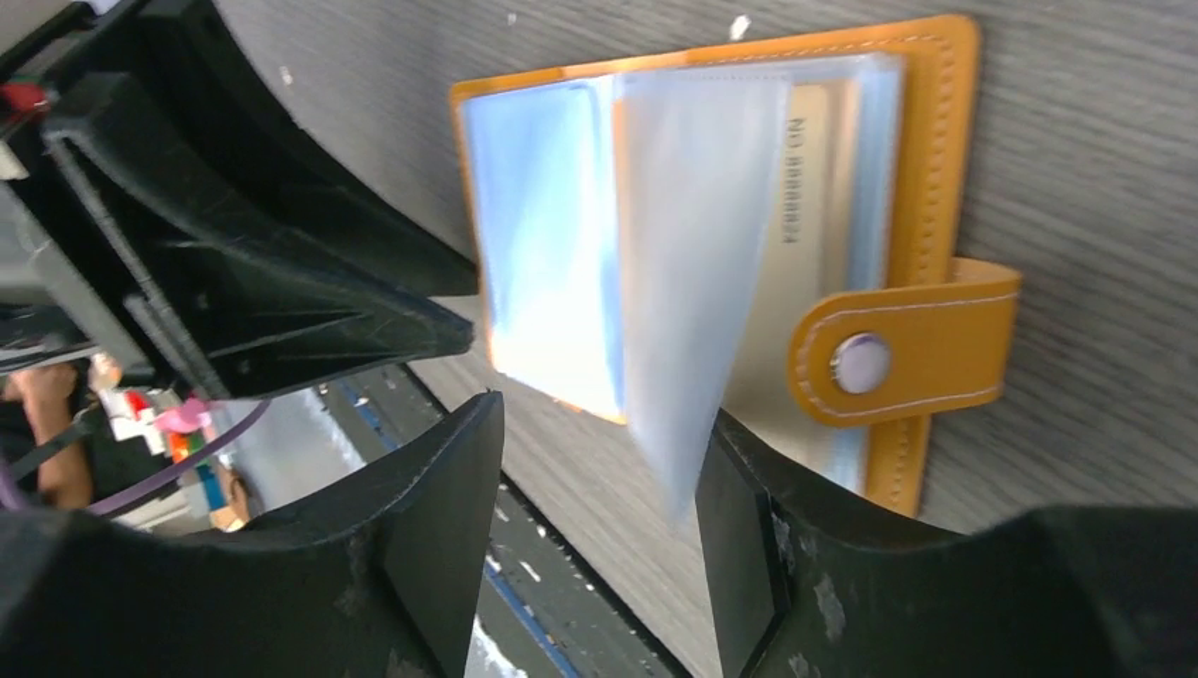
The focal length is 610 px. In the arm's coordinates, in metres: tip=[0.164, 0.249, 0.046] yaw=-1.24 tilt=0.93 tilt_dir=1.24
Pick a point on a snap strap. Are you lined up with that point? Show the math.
Snap strap: pixel (904, 360)
Going straight down, the gripper lands at: (652, 383)
Error right in the picture: about 0.069 m
Error up in the picture: about 0.034 m
Picture right, in the arm's axes = (cos(yaw), sin(yaw)) = (cos(-1.24), sin(-1.24)) = (0.325, -0.946)
Picture up, in the arm's axes = (-sin(yaw), cos(yaw)) = (0.946, 0.325)
Move = error right * picture right + error up * picture up = 0.069 * (0.325, -0.946) + 0.034 * (0.946, 0.325) = (0.055, -0.054) m
Target = tip + move = (0.164, 0.249) + (0.055, -0.054) = (0.219, 0.195) m
Length of the move = sqrt(0.055^2 + (-0.054)^2) = 0.077 m
Lined up (within 0.02 m)? 0.077 >= 0.02, so no
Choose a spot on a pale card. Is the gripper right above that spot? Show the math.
Pale card: pixel (805, 184)
Going straight down, the gripper lands at: (652, 383)
Error right in the picture: about 0.037 m
Error up in the picture: about 0.055 m
Picture right, in the arm's axes = (cos(yaw), sin(yaw)) = (cos(-1.24), sin(-1.24)) = (0.325, -0.946)
Picture up, in the arm's axes = (-sin(yaw), cos(yaw)) = (0.946, 0.325)
Move = error right * picture right + error up * picture up = 0.037 * (0.325, -0.946) + 0.055 * (0.946, 0.325) = (0.064, -0.017) m
Target = tip + move = (0.164, 0.249) + (0.064, -0.017) = (0.228, 0.232) m
Length of the move = sqrt(0.064^2 + (-0.017)^2) = 0.066 m
Lined up (within 0.02 m)? 0.066 >= 0.02, so no
